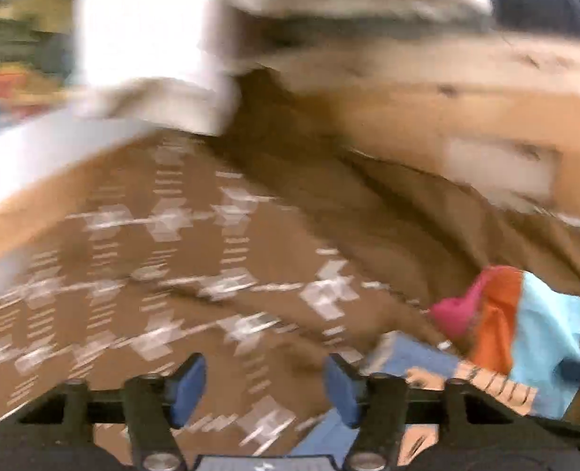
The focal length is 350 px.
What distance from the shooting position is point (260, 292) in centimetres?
21.3

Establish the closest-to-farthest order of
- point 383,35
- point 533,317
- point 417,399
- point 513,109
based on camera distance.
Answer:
point 417,399 → point 533,317 → point 513,109 → point 383,35

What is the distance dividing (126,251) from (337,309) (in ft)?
0.637

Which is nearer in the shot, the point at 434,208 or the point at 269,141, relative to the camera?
the point at 434,208

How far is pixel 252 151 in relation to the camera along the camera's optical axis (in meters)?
0.310

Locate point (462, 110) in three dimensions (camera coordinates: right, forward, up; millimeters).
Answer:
(200, 352, 149)

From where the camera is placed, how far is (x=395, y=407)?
74mm

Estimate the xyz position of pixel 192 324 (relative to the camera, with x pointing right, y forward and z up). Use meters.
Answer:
(-0.065, 0.222, -0.059)

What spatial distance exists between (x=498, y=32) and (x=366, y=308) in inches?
13.14

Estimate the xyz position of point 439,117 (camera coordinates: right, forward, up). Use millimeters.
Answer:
(178, 373, 143)

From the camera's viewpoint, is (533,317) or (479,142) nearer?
(533,317)

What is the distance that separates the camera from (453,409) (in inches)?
2.88

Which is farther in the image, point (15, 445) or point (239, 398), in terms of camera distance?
point (239, 398)

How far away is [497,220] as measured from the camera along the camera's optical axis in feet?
0.797

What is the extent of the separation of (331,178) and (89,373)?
0.836 ft

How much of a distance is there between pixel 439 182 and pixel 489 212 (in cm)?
5.1

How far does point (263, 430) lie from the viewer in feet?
0.599

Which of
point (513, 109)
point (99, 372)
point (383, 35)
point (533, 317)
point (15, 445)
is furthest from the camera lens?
point (383, 35)

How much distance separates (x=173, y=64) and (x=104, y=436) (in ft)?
0.739

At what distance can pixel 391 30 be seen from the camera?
35.1 centimetres

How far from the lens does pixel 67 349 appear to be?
23.7 centimetres

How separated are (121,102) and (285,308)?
226 millimetres

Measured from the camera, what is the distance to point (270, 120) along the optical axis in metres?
0.326
